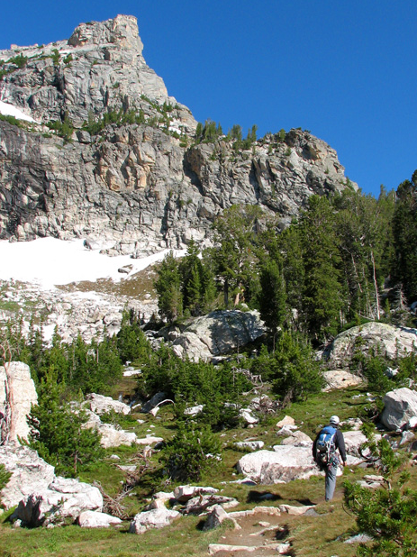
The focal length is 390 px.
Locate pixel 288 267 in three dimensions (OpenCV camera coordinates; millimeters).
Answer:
(9596, -1323, 46699)

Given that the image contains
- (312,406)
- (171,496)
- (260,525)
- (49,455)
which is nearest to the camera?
(260,525)

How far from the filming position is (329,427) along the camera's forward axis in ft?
37.9

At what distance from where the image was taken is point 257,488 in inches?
562

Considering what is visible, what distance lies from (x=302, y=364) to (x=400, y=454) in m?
15.1

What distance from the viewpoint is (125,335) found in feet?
205

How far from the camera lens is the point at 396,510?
5.25 metres

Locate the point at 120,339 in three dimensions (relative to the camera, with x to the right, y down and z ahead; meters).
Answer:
(-13.73, 9.52, 62.08)

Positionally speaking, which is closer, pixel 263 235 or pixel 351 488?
pixel 351 488

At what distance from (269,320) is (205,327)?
27.8ft

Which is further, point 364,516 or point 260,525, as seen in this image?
point 260,525

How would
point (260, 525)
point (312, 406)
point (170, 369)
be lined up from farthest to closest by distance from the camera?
point (170, 369) → point (312, 406) → point (260, 525)

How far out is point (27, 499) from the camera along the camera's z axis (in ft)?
45.7

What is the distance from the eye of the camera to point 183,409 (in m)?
28.6

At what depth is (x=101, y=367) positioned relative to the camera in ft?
149

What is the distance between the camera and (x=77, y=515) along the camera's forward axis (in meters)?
13.4

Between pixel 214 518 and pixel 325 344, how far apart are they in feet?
106

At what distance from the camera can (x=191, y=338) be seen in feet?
153

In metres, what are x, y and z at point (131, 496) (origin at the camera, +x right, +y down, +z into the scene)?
(-3.20, 9.15, 16.70)

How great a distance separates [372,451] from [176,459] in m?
12.2

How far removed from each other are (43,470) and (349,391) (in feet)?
71.3

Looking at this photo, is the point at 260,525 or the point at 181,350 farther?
the point at 181,350

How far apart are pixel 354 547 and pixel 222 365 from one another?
28.6 metres
